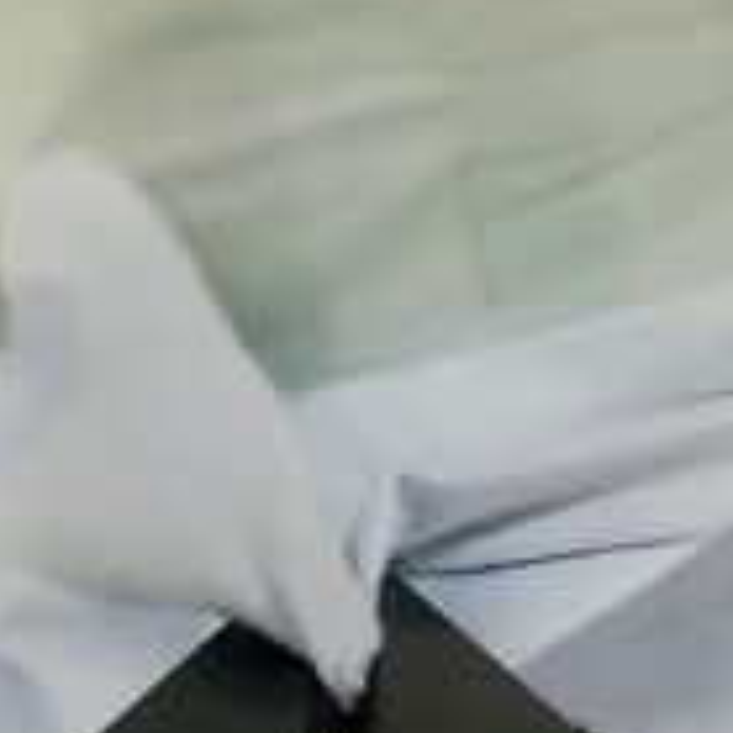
[request] Find the distance between the point at (203, 150) and the point at (471, 324).
A) 7.7cm
B) 3.9cm
C) 15.4cm
[reply] A)
[request] Distance of the point at (471, 324) from the lens?
A) 16.0cm
B) 8.2cm
C) 61.4cm
D) 31.4cm
[reply] D)
[request] Camera distance of the point at (292, 129)?
A) 6.8cm
B) 14.4cm
C) 3.2cm
D) 30.4cm
[reply] D)
[request] Looking at this photo, what's the depth of the point at (2, 197)?
A) 15.9cm
B) 29.0cm
[reply] B)
[request] Not the pixel distance, the real one: how far is the point at (2, 197) from the point at (466, 261)?
A) 5.3cm
B) 23.0cm
C) 11.1cm
[reply] C)
